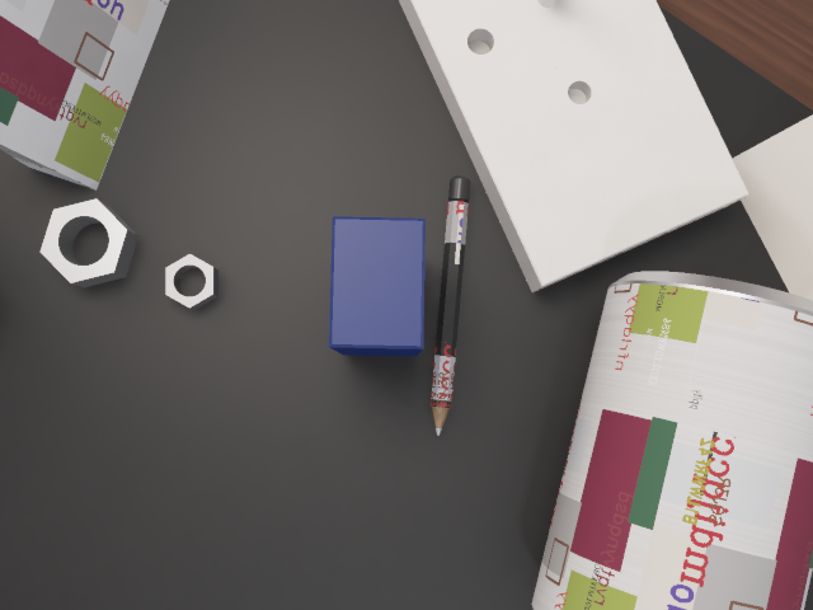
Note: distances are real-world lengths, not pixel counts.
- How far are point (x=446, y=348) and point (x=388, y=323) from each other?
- ~6.8 cm
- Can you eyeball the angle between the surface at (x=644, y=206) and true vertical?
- ~90 deg
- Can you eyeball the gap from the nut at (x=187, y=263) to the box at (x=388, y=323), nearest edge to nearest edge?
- ~4.4 cm
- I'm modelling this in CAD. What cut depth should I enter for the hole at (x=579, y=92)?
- ~0.8 cm
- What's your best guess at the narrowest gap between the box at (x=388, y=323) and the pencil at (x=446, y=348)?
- ~0.6 cm
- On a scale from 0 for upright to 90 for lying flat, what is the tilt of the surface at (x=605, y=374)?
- ~17 deg
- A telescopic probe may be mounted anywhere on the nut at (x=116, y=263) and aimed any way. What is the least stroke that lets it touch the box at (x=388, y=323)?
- ~7.3 cm
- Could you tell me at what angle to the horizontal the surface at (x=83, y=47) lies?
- ~67 deg
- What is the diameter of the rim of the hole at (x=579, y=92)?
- ~0.8 cm
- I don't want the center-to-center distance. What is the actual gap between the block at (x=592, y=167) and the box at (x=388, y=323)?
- ~3.1 cm
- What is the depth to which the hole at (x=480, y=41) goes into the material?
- ~1.1 cm
